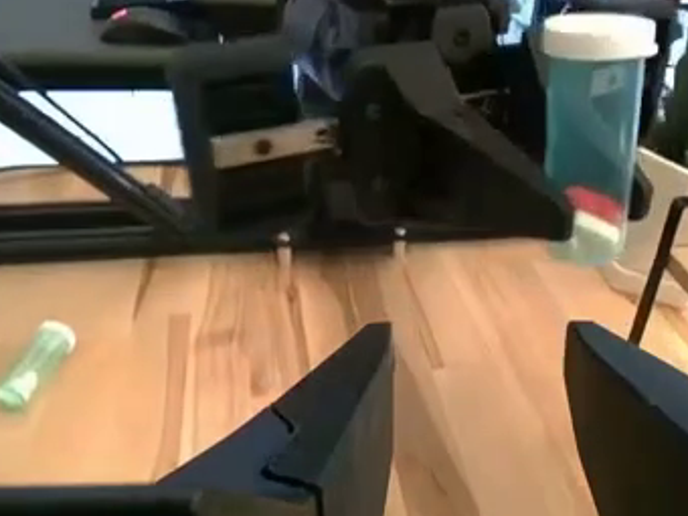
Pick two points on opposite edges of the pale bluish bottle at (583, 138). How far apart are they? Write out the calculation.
Real span ~ 2.3 cm
Edge pixels: (547, 138), (636, 138)
Apparent span = 636 - 547 = 89 px
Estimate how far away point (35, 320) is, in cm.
49.5
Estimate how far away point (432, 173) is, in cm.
20.3
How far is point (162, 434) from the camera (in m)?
0.419
